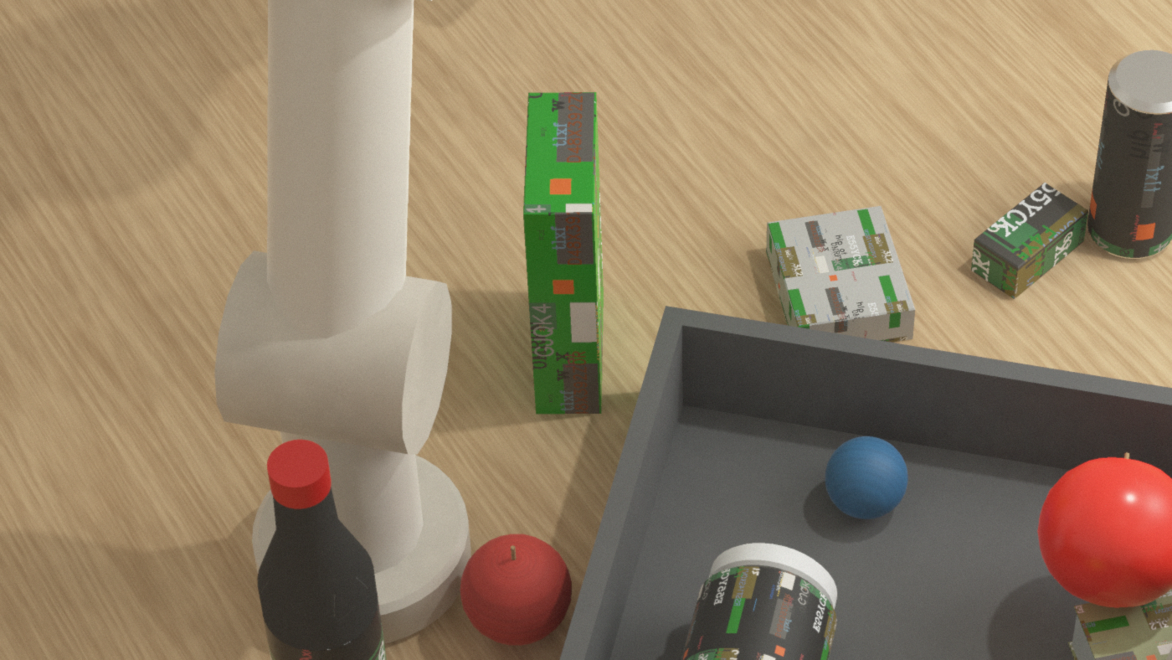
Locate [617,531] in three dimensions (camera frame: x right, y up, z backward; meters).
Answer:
(0.017, -0.109, -1.626)

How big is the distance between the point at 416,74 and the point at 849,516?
1.499 ft

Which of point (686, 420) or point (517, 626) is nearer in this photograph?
point (517, 626)

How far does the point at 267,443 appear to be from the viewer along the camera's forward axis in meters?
1.77

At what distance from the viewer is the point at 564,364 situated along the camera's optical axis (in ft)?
5.72

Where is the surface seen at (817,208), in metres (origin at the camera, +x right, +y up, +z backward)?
(0.146, 0.076, -1.883)

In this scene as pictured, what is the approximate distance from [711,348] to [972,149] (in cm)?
28.1

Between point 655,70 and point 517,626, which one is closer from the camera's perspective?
point 517,626

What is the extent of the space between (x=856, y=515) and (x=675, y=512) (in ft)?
0.34

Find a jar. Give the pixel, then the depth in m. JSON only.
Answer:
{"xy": [763, 607], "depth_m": 1.585}

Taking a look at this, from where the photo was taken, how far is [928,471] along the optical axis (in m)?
1.74

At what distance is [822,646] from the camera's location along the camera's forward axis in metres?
1.59

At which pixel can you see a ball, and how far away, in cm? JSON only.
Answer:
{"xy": [866, 477], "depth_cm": 168.4}

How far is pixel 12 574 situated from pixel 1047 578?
1.929 feet

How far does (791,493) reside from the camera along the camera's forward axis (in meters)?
1.73

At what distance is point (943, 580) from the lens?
5.536ft

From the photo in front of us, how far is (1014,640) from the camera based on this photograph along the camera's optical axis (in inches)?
65.33

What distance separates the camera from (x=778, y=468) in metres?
1.74
